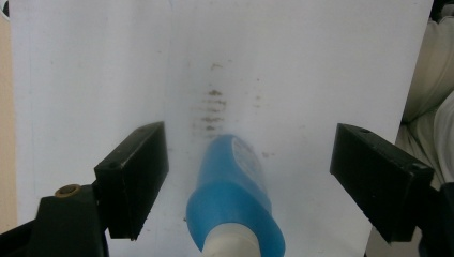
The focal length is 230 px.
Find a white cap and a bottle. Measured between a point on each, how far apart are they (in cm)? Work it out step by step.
White cap: pixel (230, 240), depth ≈ 12.1 cm
Bottle: pixel (232, 226), depth ≈ 13.0 cm
Gap across the image ≈ 0.4 cm
Depth gap = 13.0 - 12.1 = 0.9 cm
Straight-line distance = √(gap across the image² + depth gap²) = √(0.4² + 0.9²) = 1.0 cm
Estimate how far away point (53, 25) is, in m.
0.284
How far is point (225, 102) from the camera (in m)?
0.294
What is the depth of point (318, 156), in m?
0.302
